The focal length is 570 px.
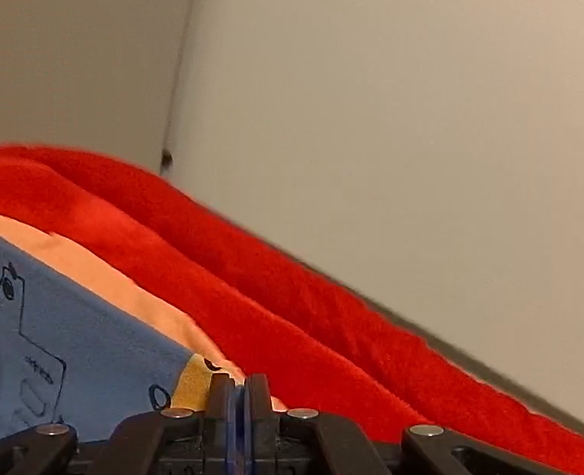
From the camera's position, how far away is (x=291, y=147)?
1354 mm

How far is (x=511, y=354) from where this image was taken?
3.942 ft

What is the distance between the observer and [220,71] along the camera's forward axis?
1397mm

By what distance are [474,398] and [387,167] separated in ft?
3.09

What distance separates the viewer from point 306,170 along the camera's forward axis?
1352 mm

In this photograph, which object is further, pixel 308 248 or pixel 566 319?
pixel 308 248

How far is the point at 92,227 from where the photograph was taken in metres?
0.40

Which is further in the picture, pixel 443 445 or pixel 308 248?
pixel 308 248

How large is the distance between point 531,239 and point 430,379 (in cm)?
87.1

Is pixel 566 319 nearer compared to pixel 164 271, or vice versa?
pixel 164 271

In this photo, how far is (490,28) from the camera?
103.1 cm

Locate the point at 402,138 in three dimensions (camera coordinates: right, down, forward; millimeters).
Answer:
(240, -212, 1199)

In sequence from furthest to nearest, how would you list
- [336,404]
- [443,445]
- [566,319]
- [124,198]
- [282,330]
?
[566,319] > [124,198] > [282,330] > [336,404] > [443,445]

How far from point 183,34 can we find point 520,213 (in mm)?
922

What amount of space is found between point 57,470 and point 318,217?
1.30 metres

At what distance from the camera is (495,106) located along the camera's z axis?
1.07m

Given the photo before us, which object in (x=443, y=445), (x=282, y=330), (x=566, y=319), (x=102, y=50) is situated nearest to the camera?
(x=443, y=445)

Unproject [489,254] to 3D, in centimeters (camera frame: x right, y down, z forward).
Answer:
(42.3, 3.5, 116.8)

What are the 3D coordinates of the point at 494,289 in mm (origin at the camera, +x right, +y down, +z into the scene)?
(442, 109, 1182)

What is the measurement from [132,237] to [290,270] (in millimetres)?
115

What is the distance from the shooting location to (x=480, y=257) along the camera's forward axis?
3.877ft

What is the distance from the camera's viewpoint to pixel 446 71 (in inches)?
43.57

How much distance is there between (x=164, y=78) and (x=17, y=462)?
145.6 centimetres
